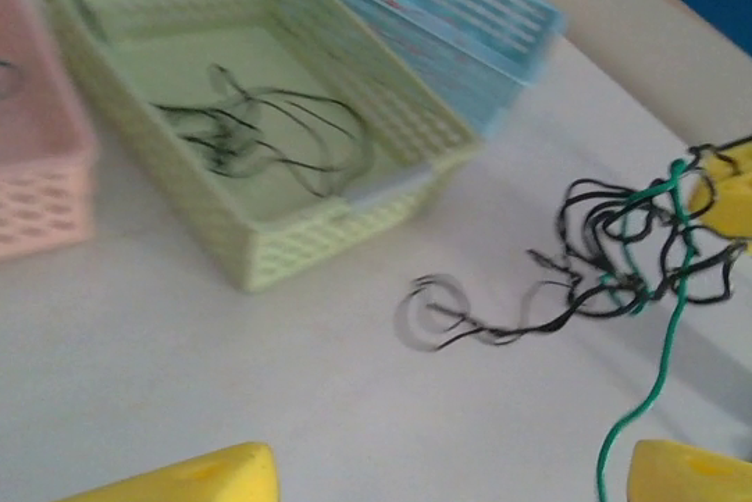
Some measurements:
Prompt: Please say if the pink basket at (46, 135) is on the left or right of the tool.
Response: The pink basket at (46, 135)? left.

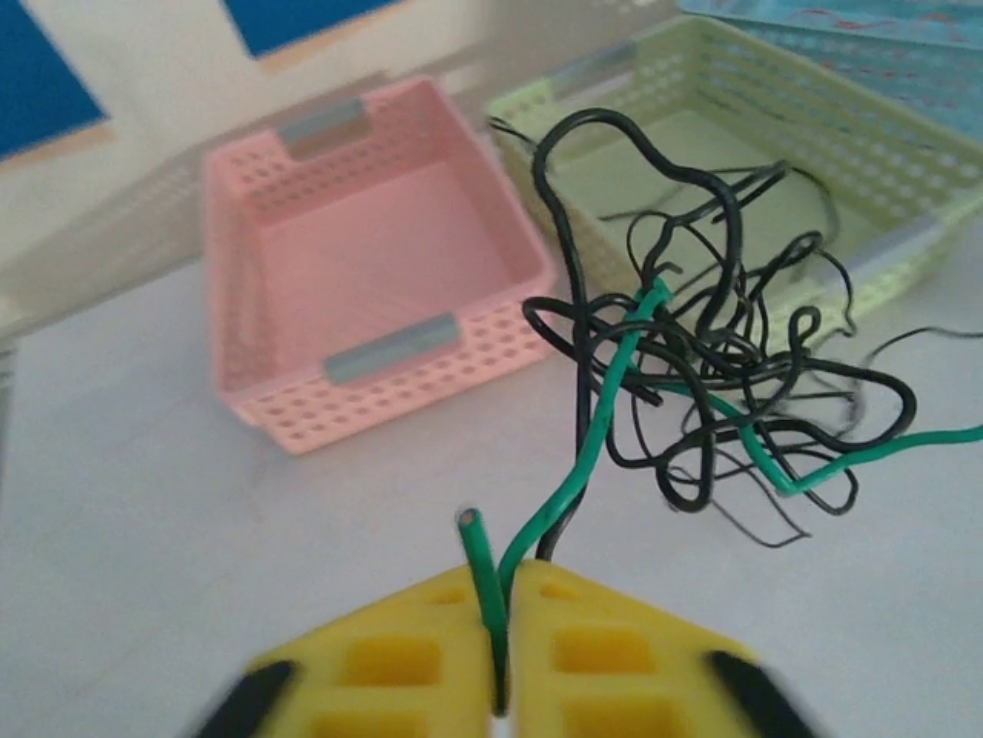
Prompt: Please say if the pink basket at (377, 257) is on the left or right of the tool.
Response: The pink basket at (377, 257)? left.

